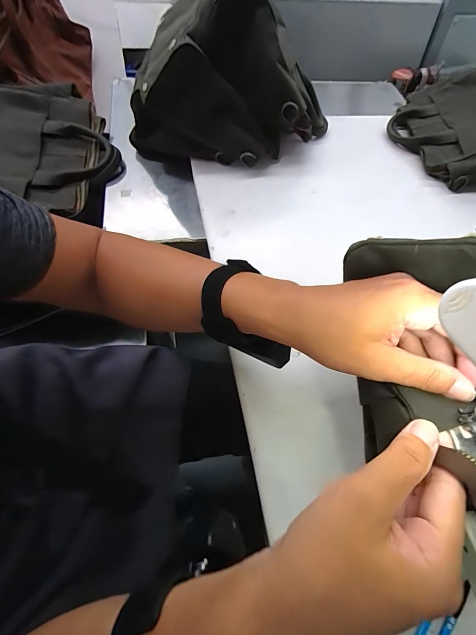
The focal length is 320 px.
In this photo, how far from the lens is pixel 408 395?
197mm

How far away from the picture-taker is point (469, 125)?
0.529 meters

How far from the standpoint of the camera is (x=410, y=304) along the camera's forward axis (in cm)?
17.8

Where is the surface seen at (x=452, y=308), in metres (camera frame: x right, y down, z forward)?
(0.078, -0.003, 0.103)

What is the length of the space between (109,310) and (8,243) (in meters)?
0.109

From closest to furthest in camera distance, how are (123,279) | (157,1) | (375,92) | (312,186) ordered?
(123,279)
(312,186)
(375,92)
(157,1)

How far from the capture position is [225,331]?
0.897 feet

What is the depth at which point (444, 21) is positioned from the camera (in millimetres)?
897

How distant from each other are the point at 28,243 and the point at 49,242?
0.059 feet

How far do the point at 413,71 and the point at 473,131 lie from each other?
1.939ft

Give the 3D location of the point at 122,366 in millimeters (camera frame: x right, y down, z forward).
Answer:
(-160, 72, 488)

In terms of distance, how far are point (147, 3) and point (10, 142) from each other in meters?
0.622

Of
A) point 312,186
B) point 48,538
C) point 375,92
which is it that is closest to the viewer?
point 48,538

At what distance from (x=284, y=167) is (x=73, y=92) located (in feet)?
1.276

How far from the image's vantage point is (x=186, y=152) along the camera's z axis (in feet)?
1.824

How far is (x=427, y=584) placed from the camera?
0.130 m

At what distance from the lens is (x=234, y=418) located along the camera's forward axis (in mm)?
485

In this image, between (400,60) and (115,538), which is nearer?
(115,538)

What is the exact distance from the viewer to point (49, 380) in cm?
46.2

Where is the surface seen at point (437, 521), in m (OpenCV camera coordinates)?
(0.104, 0.105, 0.147)

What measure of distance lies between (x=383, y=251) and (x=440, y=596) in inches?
7.96

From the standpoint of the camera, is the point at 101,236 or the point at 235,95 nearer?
the point at 101,236

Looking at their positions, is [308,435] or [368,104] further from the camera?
[368,104]
